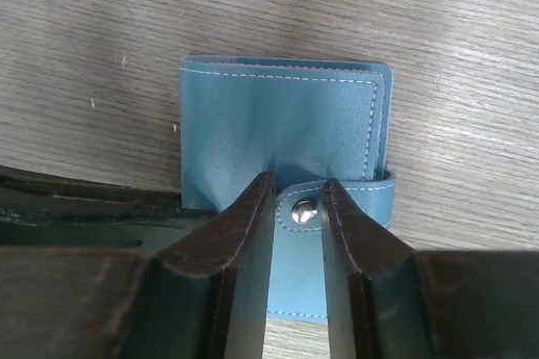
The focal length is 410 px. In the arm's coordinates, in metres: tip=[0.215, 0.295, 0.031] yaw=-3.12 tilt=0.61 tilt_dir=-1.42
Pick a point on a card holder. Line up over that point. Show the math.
Card holder: pixel (282, 123)
Going straight down, the gripper lands at: (297, 184)
Offset right in the picture ~ -0.006 m
Offset up in the picture ~ 0.023 m
Picture right, in the arm's axes = (cos(yaw), sin(yaw)) = (cos(-3.12), sin(-3.12)) = (-1.000, -0.022)
Picture up, in the arm's axes = (-sin(yaw), cos(yaw)) = (0.022, -1.000)
Move = offset right * picture right + offset up * picture up = -0.006 * (-1.000, -0.022) + 0.023 * (0.022, -1.000) = (0.007, -0.023) m
New position = tip + move = (0.215, 0.295) + (0.007, -0.023) = (0.222, 0.272) m
Distance to move = sqrt(0.007**2 + (-0.023)**2) = 0.024 m
Lined up before the move (within 0.02 m)? 0.024 >= 0.02, so no
